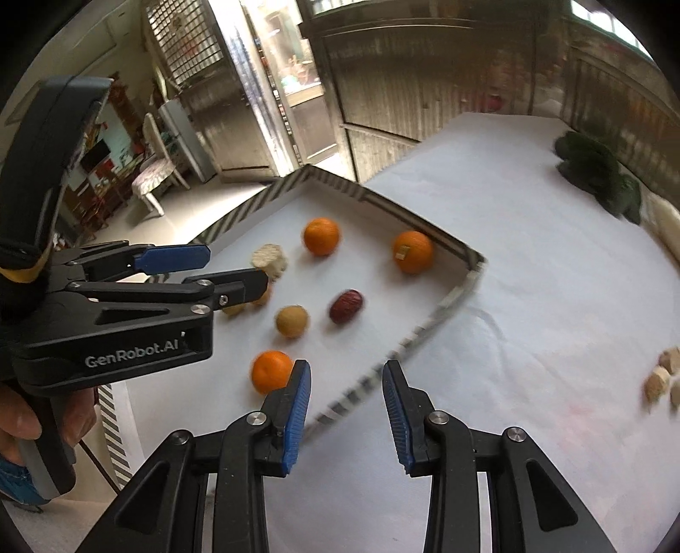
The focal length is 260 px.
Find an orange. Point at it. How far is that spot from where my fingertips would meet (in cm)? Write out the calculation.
Where the fingertips would meet: at (344, 374), depth ≈ 12.9 cm
Orange: at (322, 233), depth ≈ 20.8 cm
Forward = object depth - fingertip depth = 20.8 - 12.9 = 7.9 cm
Right of the fingertips ≈ -1.7 cm
Down from the fingertips ≈ -9.2 cm
Straight-line distance = sqrt(forward^2 + right^2 + down^2) = sqrt(7.9^2 + (-1.7)^2 + (-9.2)^2) = 12.2 cm
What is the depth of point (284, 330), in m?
0.175
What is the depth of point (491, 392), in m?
0.140
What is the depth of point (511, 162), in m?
0.263
